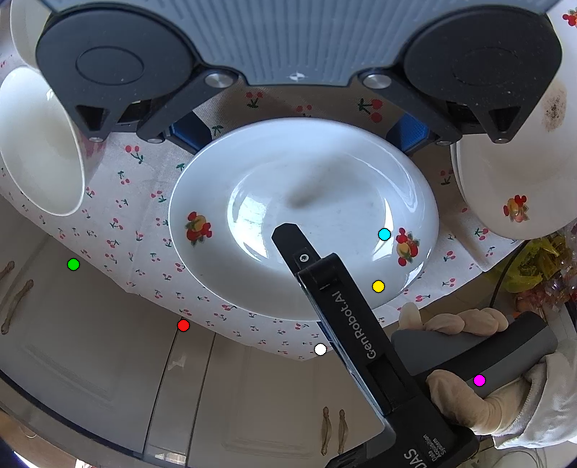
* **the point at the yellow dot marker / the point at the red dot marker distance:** 50 centimeters
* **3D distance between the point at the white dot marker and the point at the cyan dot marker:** 24 centimeters
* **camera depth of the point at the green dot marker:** 42 centimeters
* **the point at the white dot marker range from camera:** 34 centimeters
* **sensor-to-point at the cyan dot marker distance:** 17 centimeters
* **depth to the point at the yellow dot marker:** 18 centimeters
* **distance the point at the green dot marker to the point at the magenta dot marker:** 67 centimeters
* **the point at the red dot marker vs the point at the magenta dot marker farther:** the point at the red dot marker
